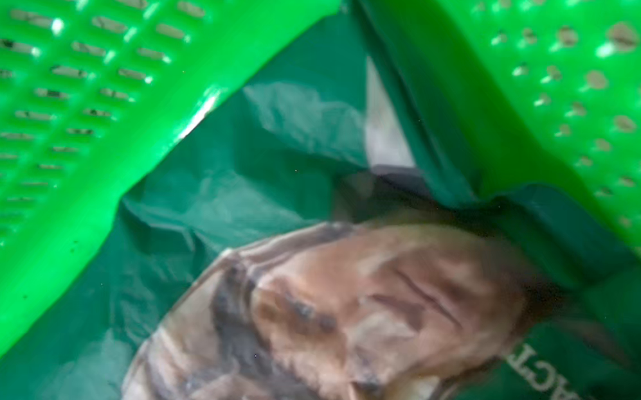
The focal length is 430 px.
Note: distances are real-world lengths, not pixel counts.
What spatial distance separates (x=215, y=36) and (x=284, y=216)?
4.3 cm

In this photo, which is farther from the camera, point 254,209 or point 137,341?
point 137,341

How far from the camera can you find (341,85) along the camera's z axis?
0.318ft

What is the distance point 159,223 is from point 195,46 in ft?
0.138

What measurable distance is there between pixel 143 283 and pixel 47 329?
0.161 feet

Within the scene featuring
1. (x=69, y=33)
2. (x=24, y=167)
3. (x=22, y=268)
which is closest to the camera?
(x=69, y=33)

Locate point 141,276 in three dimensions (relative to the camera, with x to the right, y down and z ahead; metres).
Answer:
(-0.044, 0.018, 0.124)

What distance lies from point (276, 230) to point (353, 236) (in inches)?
0.72

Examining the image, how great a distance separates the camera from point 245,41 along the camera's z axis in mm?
107

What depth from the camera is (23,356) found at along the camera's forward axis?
15.8 centimetres

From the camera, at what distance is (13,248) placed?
0.491 feet

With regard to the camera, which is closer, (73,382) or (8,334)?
(73,382)

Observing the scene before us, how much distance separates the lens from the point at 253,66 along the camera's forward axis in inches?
4.16

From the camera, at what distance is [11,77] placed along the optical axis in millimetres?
101

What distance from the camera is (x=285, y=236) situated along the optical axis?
0.333 ft

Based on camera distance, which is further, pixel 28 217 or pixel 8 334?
pixel 8 334

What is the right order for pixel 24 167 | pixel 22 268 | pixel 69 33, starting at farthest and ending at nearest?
pixel 22 268
pixel 24 167
pixel 69 33

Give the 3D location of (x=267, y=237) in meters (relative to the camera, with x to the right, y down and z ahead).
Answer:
(-0.011, 0.008, 0.103)

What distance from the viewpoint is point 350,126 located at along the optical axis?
0.321 ft

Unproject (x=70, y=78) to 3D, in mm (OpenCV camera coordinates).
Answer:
(-52, -25, 107)

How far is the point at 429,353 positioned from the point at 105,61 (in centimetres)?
9.3

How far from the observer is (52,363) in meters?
0.148

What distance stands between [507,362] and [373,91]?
0.203ft
